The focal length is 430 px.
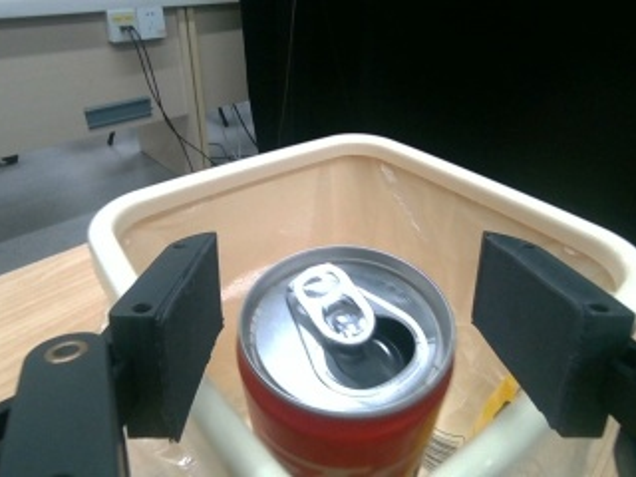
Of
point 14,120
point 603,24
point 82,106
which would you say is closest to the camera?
point 603,24

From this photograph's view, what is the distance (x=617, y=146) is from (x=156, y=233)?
86.4cm

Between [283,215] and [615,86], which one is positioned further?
[615,86]

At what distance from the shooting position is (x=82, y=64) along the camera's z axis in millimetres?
1225

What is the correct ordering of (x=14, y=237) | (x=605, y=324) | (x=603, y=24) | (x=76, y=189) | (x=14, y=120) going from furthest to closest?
(x=76, y=189) > (x=14, y=237) > (x=14, y=120) > (x=603, y=24) > (x=605, y=324)

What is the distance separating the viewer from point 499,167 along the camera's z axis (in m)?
0.969

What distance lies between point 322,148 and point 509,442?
0.572 ft

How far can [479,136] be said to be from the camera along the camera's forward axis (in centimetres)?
98.6

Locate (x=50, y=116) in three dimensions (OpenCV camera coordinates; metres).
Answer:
(-0.784, -0.358, 1.232)

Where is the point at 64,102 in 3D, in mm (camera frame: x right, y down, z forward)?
(-748, -402, 1242)

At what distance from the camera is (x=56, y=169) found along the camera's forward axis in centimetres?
185.5

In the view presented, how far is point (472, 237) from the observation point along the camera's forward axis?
0.687ft

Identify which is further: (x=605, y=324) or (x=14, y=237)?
(x=14, y=237)

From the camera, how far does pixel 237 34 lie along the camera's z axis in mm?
1507

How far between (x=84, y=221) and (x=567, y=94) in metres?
1.517

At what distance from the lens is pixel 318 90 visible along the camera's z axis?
51.85 inches

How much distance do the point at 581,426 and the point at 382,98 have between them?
1.204 m

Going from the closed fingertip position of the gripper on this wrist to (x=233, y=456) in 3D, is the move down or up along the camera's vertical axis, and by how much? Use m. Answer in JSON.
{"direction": "down", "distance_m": 0.034}

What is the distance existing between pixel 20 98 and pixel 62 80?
0.121 m

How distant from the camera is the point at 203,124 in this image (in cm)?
158.6

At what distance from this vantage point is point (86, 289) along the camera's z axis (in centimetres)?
34.6

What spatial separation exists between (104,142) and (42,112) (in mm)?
966

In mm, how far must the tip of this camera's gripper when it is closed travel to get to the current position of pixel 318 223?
133

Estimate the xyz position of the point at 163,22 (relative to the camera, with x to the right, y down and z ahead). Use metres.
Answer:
(-0.477, -0.667, 1.313)

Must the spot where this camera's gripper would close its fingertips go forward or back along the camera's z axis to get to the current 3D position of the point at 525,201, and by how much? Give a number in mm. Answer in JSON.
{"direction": "forward", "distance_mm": 72}

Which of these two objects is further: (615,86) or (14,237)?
(14,237)

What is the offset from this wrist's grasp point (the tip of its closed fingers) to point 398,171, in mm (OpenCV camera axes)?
(36, -43, 116)
